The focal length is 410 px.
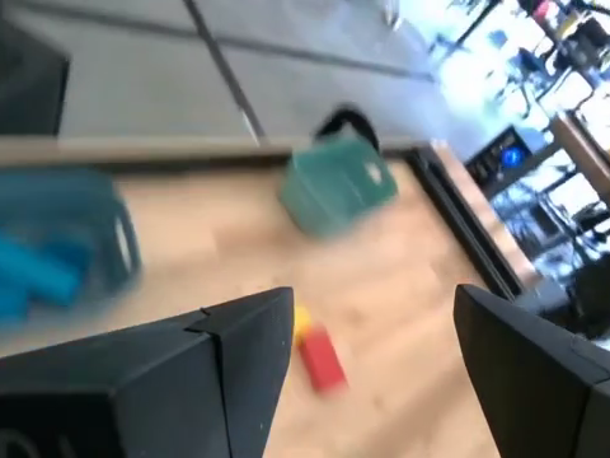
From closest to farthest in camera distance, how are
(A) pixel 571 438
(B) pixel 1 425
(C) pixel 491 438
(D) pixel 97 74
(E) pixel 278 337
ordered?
1. (B) pixel 1 425
2. (A) pixel 571 438
3. (E) pixel 278 337
4. (C) pixel 491 438
5. (D) pixel 97 74

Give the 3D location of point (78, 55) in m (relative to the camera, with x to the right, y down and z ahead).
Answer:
(-0.841, -0.646, 1.594)

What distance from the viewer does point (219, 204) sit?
45.5 centimetres

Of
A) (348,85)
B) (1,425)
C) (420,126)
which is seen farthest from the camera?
(420,126)

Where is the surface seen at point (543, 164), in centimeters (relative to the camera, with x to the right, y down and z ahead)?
(108.3, -29.2, 178.9)

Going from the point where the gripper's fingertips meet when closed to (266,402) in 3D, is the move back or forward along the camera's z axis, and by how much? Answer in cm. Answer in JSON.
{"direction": "back", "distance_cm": 2.5}

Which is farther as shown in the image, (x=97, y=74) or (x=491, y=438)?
(x=97, y=74)

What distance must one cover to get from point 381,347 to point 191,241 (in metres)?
0.241

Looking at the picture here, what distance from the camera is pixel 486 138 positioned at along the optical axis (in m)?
3.385

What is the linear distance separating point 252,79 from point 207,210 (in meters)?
1.823

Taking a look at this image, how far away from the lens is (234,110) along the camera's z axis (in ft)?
6.242

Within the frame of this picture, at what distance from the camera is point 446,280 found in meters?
0.601

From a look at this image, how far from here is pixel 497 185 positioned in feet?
6.568

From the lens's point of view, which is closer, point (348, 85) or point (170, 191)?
point (170, 191)

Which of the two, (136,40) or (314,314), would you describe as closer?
(314,314)

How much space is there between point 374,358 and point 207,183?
0.873ft

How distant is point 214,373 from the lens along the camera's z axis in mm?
63

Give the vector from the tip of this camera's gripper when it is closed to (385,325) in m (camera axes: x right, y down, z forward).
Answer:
(0.079, 0.095, 0.379)

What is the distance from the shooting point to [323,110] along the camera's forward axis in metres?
2.303

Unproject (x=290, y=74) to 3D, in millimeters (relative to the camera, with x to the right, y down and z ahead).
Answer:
(-78, -864, 2321)

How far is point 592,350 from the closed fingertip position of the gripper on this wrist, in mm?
53

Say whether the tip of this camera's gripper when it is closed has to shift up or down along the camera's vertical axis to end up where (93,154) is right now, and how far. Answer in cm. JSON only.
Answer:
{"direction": "up", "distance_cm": 8.8}

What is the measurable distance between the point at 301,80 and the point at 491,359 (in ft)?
7.944

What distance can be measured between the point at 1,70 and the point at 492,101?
13.880 ft

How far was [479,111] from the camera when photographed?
12.019 ft

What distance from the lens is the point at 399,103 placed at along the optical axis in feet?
9.403
